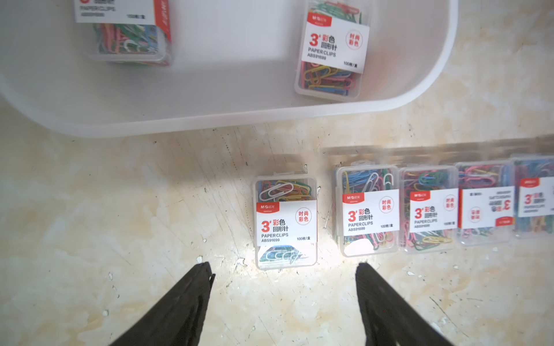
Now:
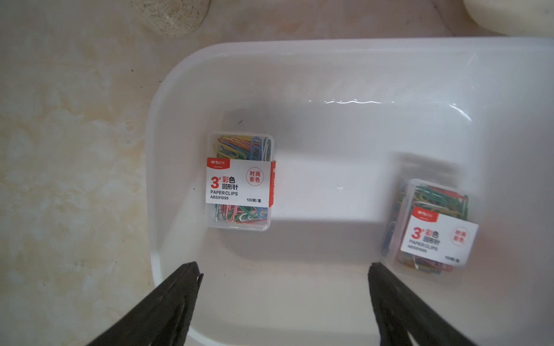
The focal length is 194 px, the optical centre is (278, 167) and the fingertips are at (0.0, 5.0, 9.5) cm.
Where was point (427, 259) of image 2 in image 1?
[329, 71]
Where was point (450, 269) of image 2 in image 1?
[353, 84]
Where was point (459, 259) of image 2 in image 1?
[357, 64]
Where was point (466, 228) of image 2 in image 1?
[359, 31]
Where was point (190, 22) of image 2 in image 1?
out of view
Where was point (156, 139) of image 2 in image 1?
out of view
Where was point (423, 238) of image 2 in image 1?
[321, 45]
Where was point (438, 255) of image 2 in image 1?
[337, 62]
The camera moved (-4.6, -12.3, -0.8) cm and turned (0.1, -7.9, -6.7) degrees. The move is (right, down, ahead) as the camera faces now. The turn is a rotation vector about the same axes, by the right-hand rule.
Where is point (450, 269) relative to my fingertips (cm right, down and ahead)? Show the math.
Same point in image 1: (353, 84)
Lens distortion: small
Without the rotation = (353, 84) rotated by (-0.1, 7.9, 6.7) degrees = (396, 90)
Shift in y = 90 - 269 = -179 px
Pixels from centre = 90 - 167 = -77 px
Depth = (focal length × move down - pixels from centre × move ahead) / shift = (194 × (-12.3) - (-77) × (-0.8)) / (-179) = (-2386.2 - 61.6) / (-179) = -2447.8 / (-179) = 13.7 cm
Right of the camera ≈ 12.2 cm
Down from the camera ≈ 6.8 cm
From the fingertips = (right, down, depth) - fingertips = (12.2, 6.8, 13.7) - (0.0, 5.0, 9.5) = (12.2, 1.8, 4.2) cm
Is that point where the fingertips would close? no
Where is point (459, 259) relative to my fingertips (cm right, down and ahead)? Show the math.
Same point in image 1: (357, 64)
Lens distortion: small
Without the rotation = (357, 64) rotated by (-0.1, 7.9, 6.7) degrees = (403, 69)
Shift in y = 69 - 259 = -190 px
Pixels from centre = 69 - 167 = -98 px
Depth = (focal length × move down - pixels from centre × move ahead) / shift = (194 × (-12.3) - (-98) × (-0.8)) / (-190) = (-2386.2 - 78.4) / (-190) = -2464.6 / (-190) = 13.0 cm
Right of the camera ≈ 12.2 cm
Down from the camera ≈ 5.9 cm
From the fingertips = (right, down, depth) - fingertips = (12.2, 5.9, 13.0) - (0.0, 5.0, 9.5) = (12.2, 0.9, 3.5) cm
Is that point where the fingertips would close? no
